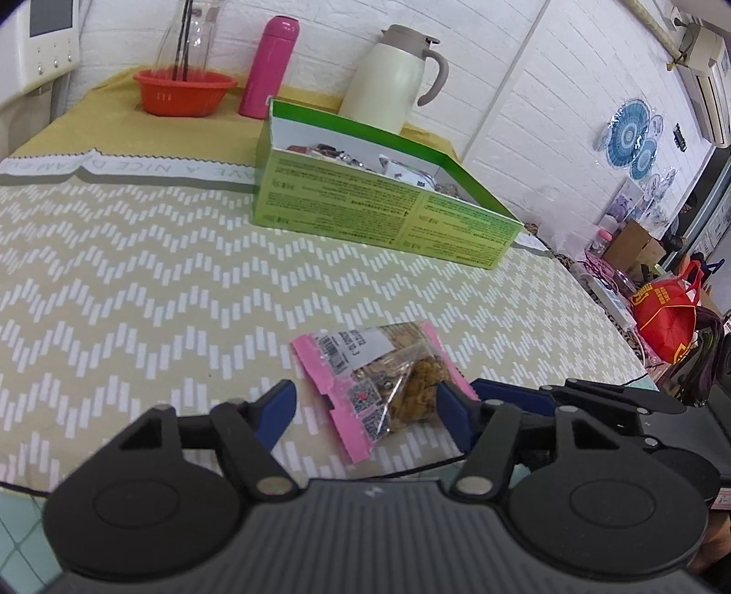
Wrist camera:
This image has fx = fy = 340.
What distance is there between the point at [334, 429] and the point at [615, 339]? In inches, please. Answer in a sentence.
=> It's about 18.6 inches.
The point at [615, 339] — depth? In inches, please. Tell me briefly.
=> Depth: 16.9 inches.
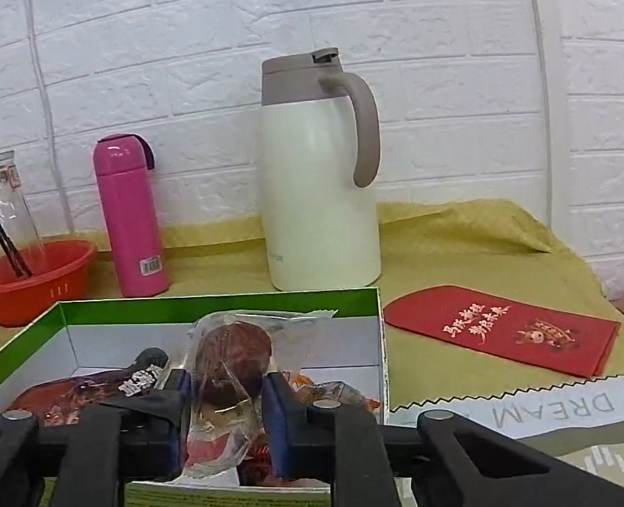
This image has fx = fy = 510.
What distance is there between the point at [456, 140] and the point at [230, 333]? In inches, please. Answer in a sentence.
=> It's about 21.5 inches.
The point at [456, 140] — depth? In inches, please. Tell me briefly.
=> Depth: 24.7 inches.
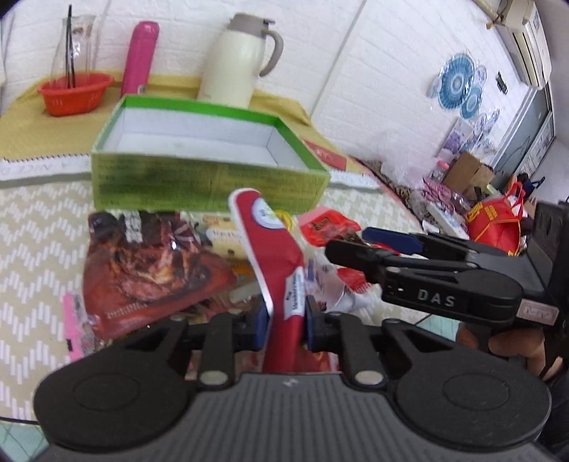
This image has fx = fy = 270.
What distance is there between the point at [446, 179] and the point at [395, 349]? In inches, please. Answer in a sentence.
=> It's about 63.1 inches.
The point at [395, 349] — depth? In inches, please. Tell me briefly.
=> Depth: 3.0 inches.
